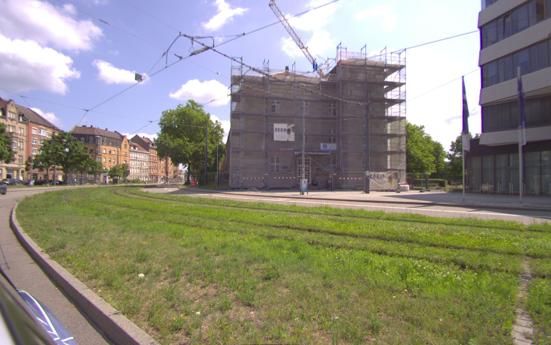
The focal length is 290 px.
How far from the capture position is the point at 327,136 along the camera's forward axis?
34329mm

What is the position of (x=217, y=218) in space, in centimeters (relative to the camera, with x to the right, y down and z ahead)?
(-189, 162, 1009)

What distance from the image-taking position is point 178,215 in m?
11.4

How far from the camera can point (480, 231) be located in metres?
7.47

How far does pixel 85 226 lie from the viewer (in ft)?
27.0

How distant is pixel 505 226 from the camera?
8.28 metres

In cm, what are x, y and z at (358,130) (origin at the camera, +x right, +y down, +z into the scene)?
(1047, -474, 3418)

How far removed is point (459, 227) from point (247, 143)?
2672cm

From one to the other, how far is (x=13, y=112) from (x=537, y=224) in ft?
313

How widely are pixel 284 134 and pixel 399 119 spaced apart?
13904mm

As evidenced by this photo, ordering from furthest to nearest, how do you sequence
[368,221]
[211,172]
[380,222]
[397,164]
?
[211,172] → [397,164] → [368,221] → [380,222]

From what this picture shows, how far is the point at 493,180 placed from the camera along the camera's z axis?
94.6 ft

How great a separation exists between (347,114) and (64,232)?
1240 inches

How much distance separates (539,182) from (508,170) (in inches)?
120

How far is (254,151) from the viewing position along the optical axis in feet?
104

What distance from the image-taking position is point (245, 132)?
31638mm

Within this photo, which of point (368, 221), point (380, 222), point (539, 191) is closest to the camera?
point (380, 222)

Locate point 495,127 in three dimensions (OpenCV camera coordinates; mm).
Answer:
(20565, -3898, 26253)

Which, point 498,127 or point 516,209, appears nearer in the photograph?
point 516,209

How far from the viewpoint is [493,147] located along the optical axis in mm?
28530

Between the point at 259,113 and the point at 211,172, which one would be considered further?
the point at 211,172

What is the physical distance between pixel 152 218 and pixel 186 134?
49.6 meters

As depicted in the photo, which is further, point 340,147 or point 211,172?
point 211,172
